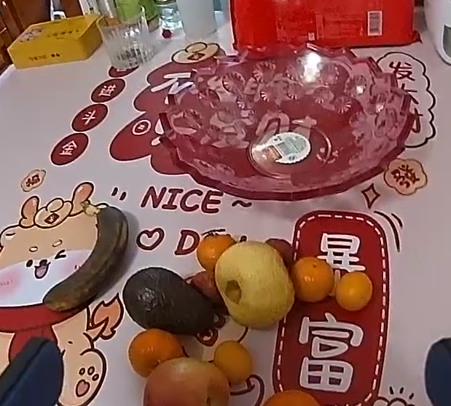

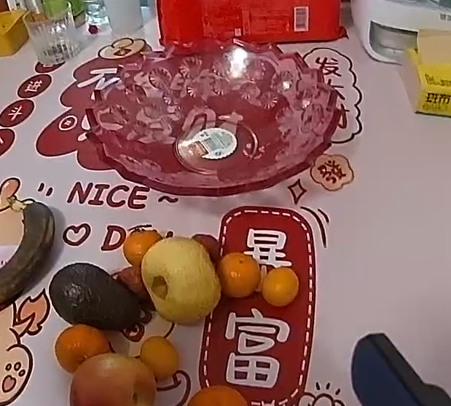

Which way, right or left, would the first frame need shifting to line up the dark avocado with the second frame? left
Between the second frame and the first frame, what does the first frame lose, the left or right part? right
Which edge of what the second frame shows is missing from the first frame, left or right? right
